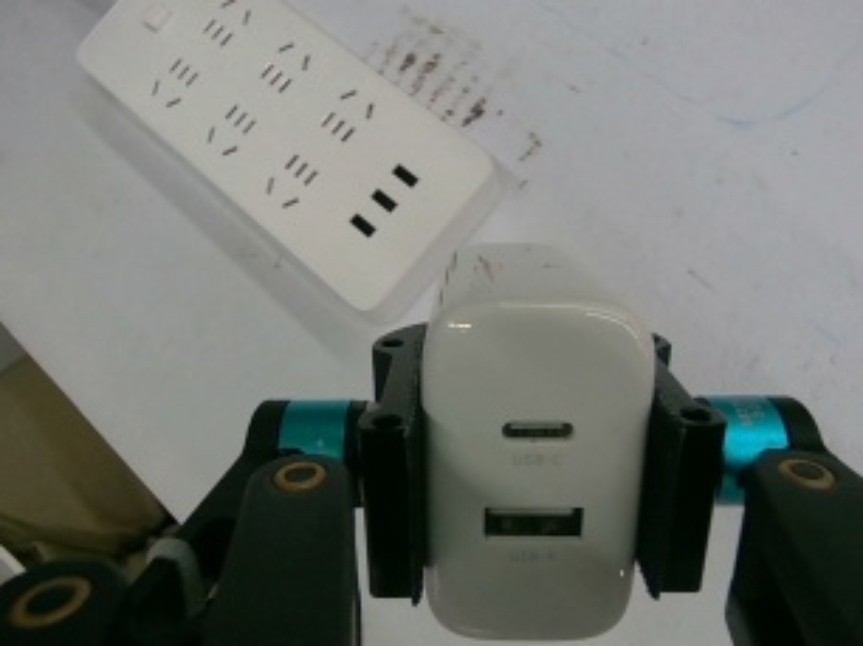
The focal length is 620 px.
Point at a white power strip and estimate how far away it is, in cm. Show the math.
Location: (365, 184)
Edge pixels: (227, 195), (348, 54)
Size in pixels = √((348 − 227)² + (195 − 54)²) = 186 px
Actual size ≈ 8.5 cm
Distance from the camera = focal length × actual size ÷ size in pixels = 620 × 8.5 ÷ 186 = 28.3 cm
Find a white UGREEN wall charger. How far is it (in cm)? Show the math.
Location: (540, 348)
Edge pixels: (427, 442), (644, 442)
Size in pixels = 644 − 427 = 217 px
Actual size ≈ 3.0 cm
Distance from the camera = focal length × actual size ÷ size in pixels = 620 × 3.0 ÷ 217 = 8.6 cm
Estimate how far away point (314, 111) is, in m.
0.28
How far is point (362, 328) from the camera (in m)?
0.28
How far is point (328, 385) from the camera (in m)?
0.28
